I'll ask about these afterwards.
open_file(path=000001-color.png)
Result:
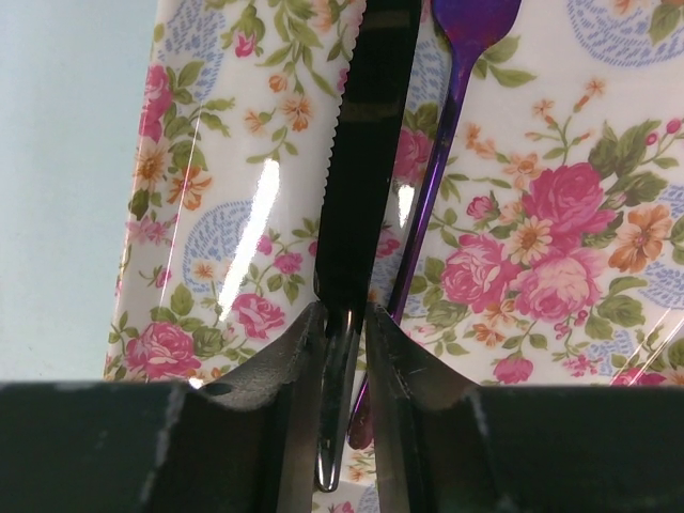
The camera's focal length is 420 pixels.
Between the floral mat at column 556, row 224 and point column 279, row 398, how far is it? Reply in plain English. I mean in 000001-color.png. The Euclidean distance from point column 279, row 398 to the floral mat at column 556, row 224 measures 11.5 cm.
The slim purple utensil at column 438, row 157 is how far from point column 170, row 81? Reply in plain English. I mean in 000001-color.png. Point column 170, row 81 and the slim purple utensil at column 438, row 157 are 7.8 cm apart.
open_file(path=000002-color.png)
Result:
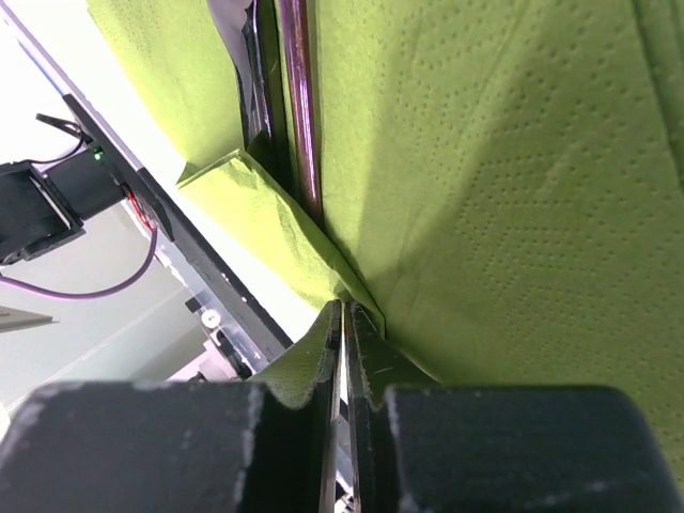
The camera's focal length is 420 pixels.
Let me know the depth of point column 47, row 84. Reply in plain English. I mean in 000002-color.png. The distance between the lens and point column 47, row 84 is 62.8 cm.
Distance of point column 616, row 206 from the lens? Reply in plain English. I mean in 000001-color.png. The range from the camera to point column 616, row 206 is 13.7 cm.
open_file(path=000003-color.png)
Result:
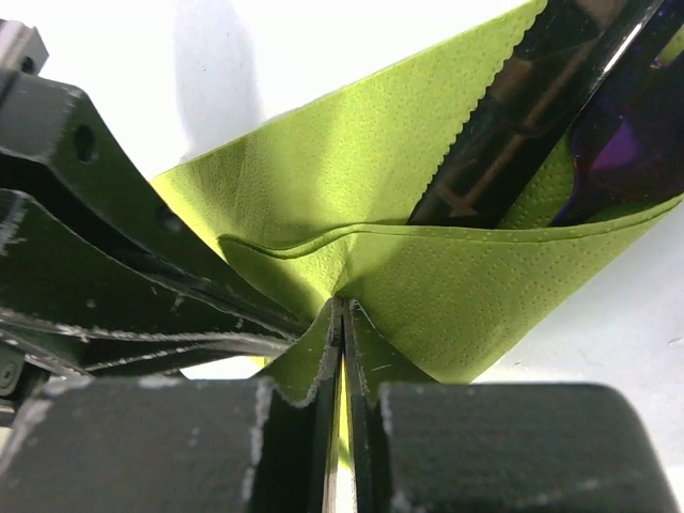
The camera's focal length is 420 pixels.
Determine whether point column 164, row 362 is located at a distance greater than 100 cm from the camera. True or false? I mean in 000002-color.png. True.
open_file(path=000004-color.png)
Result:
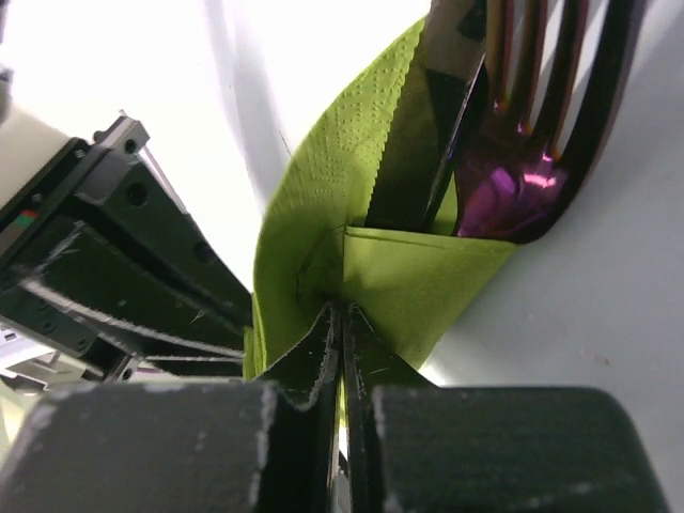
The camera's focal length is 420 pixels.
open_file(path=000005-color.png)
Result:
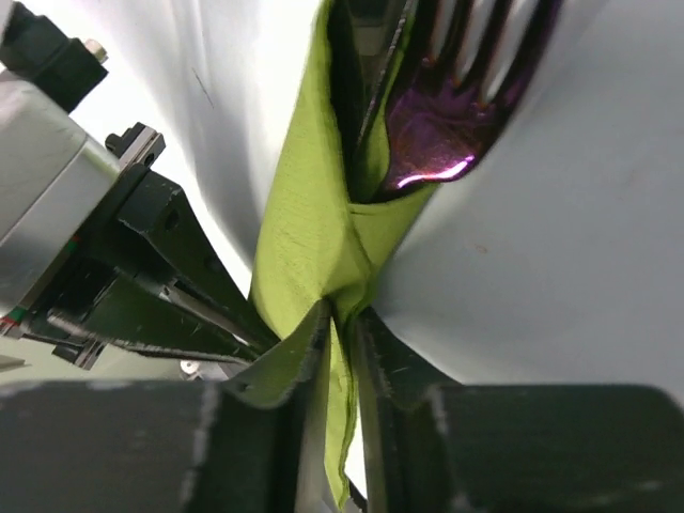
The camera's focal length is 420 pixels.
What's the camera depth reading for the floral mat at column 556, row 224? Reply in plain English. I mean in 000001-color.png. Measured from the camera, the floral mat at column 556, row 224 is 13.9 cm away.
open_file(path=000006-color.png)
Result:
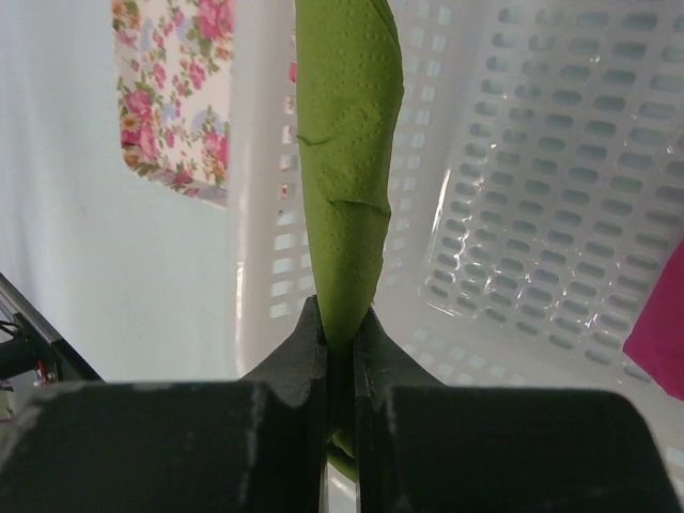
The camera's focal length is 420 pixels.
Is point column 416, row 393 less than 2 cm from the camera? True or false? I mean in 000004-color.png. False.
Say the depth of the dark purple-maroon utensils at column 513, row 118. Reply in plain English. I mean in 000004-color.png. The depth of the dark purple-maroon utensils at column 513, row 118 is 7.1 cm.
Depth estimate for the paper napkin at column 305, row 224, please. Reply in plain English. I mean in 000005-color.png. As far as I can tell, the paper napkin at column 305, row 224 is 12.9 cm from the camera.
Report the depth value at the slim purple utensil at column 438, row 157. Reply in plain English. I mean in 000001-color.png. The distance between the lens and the slim purple utensil at column 438, row 157 is 12.7 cm.
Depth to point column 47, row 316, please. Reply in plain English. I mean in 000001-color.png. The photo places point column 47, row 316 at a depth of 15.1 cm.
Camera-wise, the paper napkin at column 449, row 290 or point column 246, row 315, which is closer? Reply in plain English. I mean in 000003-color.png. In the comparison between the paper napkin at column 449, row 290 and point column 246, row 315, the closer to the camera is the paper napkin at column 449, row 290.
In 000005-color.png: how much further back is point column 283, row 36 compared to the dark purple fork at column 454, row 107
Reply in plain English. Point column 283, row 36 sits deeper in the scene than the dark purple fork at column 454, row 107, by 2.8 cm.
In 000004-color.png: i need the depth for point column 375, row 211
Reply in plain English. The camera is separated from point column 375, row 211 by 11.3 cm.
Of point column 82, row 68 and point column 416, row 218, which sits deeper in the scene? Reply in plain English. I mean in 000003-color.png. Depth comparison of point column 82, row 68 and point column 416, row 218: the farther is point column 82, row 68.
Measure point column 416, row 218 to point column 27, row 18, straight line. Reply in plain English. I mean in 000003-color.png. A string stretched from point column 416, row 218 to point column 27, row 18 would measure 22.5 cm.
